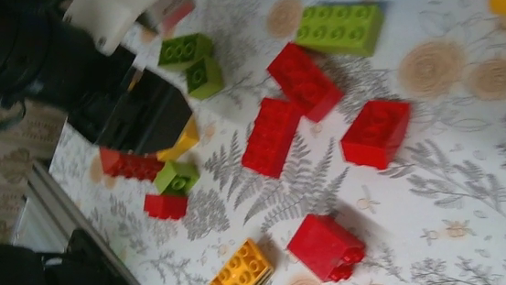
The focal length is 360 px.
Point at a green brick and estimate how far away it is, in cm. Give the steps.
Location: (331, 29)
Edge pixels: (298, 30), (379, 30)
Size in pixels = 379 - 298 = 81 px
Physical size ~ 6.4 cm
Depth = focal length * physical size / size in pixels = 360 * 6.4 / 81 = 28.4 cm
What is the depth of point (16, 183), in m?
0.627
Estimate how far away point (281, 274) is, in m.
0.299
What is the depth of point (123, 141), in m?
0.253
